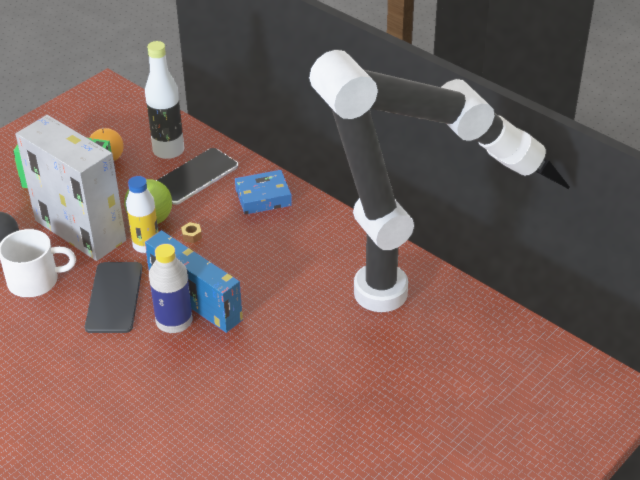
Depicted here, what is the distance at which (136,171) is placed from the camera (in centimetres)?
221.6

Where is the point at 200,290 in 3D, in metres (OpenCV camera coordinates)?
(-0.190, 0.080, 1.896)

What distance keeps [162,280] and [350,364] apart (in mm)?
320

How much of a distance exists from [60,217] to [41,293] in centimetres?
14.3

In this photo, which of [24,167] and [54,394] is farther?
[24,167]

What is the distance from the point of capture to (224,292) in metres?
1.85

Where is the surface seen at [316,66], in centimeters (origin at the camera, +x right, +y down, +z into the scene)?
(-0.5, -23.9, 164.4)

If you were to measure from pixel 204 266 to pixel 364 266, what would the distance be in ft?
0.88

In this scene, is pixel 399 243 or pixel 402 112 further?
pixel 399 243

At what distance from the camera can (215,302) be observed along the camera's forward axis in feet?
6.17

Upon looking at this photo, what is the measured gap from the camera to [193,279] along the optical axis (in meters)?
1.89

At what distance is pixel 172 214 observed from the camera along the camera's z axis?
6.973 ft

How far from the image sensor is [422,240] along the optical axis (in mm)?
2392

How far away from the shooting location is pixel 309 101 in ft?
7.90

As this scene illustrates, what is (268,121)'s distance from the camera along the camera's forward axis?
254.3 cm

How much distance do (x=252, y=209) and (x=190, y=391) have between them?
16.50 inches
